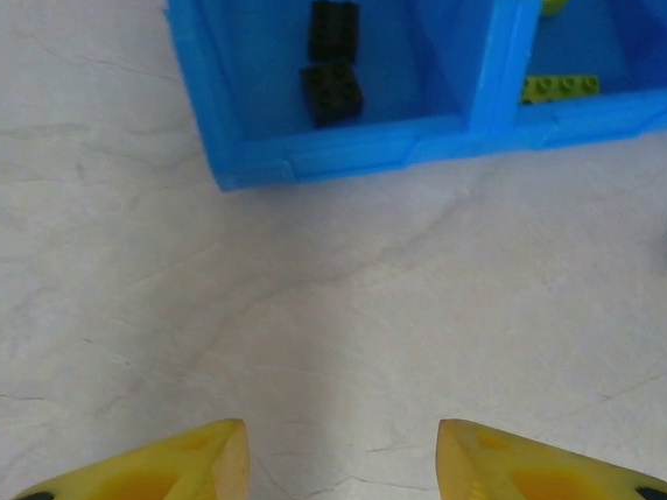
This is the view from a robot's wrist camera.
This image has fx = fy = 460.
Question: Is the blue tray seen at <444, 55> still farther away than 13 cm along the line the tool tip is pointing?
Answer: yes

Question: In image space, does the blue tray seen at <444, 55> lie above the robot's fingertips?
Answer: Yes.

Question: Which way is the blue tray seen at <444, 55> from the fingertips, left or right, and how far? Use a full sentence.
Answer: Centering the tool tip on the blue tray seen at <444, 55> calls for a sideways translation of 6.1 cm to the right.

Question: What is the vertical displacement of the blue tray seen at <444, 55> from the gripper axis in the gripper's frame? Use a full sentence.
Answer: In the eye-in-hand camera, the up/down gap between the gripper's aim and the blue tray seen at <444, 55> is 6.9 cm up.

